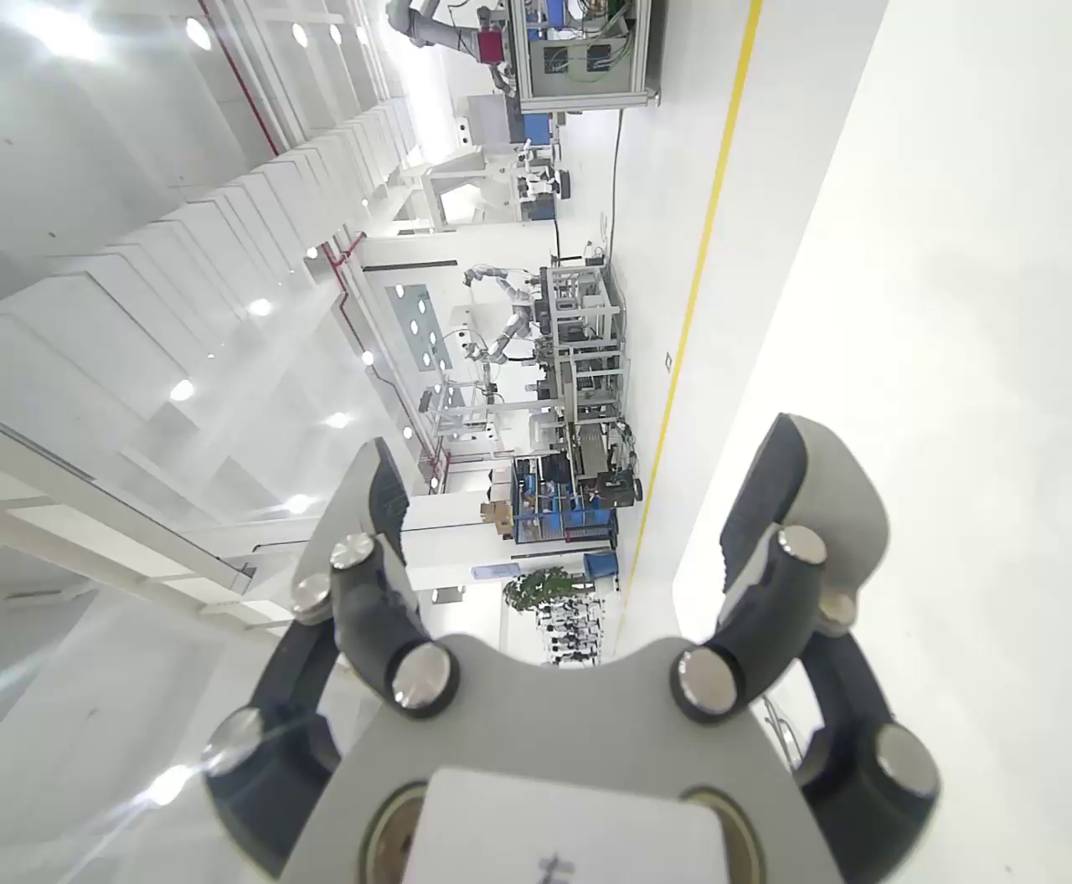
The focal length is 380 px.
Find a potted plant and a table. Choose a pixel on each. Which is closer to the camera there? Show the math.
Potted plant: pixel (536, 587), depth ≈ 588.5 cm
Table: pixel (963, 334), depth ≈ 19.9 cm
Compare the depths: 19.9 < 588.5
Closer: table
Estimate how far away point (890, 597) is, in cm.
26.1
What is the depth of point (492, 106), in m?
5.348
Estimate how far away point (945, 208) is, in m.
0.203
